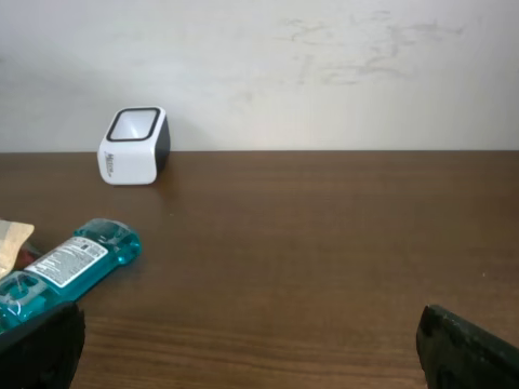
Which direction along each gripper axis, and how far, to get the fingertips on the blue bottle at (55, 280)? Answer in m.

Left 0.175 meters, then down 0.130 meters, then forward 0.179 meters.

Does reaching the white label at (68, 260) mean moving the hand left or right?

Left.

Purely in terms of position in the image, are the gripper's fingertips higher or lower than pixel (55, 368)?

Higher.

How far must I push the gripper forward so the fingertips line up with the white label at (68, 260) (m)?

0.204 meters.

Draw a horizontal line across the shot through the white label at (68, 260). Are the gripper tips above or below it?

Below.

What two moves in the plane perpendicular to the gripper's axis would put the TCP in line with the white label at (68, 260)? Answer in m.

Left 0.174 meters, then down 0.127 meters.

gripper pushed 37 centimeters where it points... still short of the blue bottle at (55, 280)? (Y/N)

N.

